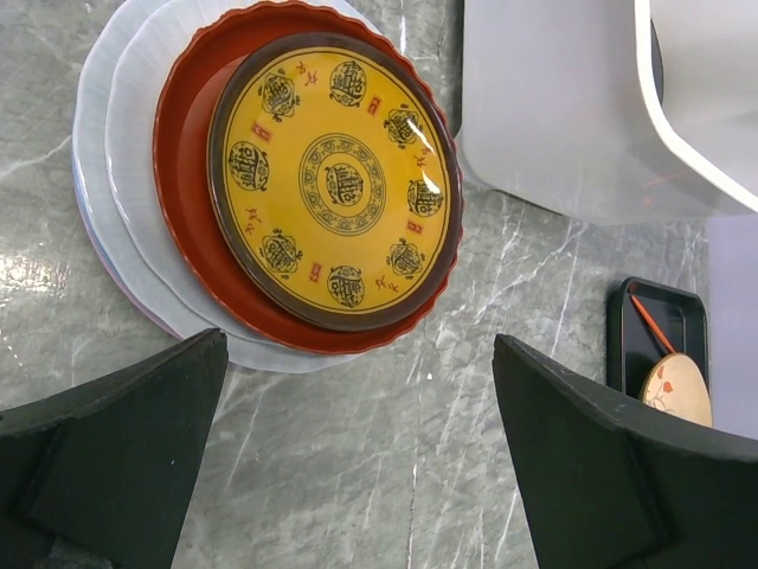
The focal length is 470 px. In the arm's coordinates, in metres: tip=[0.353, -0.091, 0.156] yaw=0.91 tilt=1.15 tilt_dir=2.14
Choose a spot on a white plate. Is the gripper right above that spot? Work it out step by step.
White plate: pixel (151, 295)
Spot straight below the gripper: (253, 346)
Error right in the image: about -0.046 m
Error up in the image: about 0.020 m
Image right, in the arm's axes = (cos(yaw), sin(yaw)) = (cos(0.91), sin(0.91)) = (0.614, 0.790)
Image up, in the arm's axes = (-sin(yaw), cos(yaw)) = (-0.790, 0.614)
Move = error right * image right + error up * image up = -0.046 * (0.614, 0.790) + 0.020 * (-0.790, 0.614) = (-0.044, -0.024) m
New position = tip + move = (0.353, -0.091) + (-0.044, -0.024) = (0.309, -0.115) m
Length of the move = sqrt((-0.044)^2 + (-0.024)^2) = 0.050 m
Lined up (within 0.02 m)? 0.050 >= 0.02, so no
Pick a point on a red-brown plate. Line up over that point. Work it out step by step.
Red-brown plate: pixel (201, 71)
Spot straight below the gripper: (253, 346)
Error right in the image: about -0.038 m
Error up in the image: about 0.117 m
Image right, in the arm's axes = (cos(yaw), sin(yaw)) = (cos(0.91), sin(0.91)) = (0.614, 0.790)
Image up, in the arm's axes = (-sin(yaw), cos(yaw)) = (-0.790, 0.614)
Move = error right * image right + error up * image up = -0.038 * (0.614, 0.790) + 0.117 * (-0.790, 0.614) = (-0.116, 0.042) m
New position = tip + move = (0.353, -0.091) + (-0.116, 0.042) = (0.237, -0.049) m
Length of the move = sqrt((-0.116)^2 + 0.042^2) = 0.123 m
Already lined up (within 0.02 m)? 0.123 >= 0.02, so no
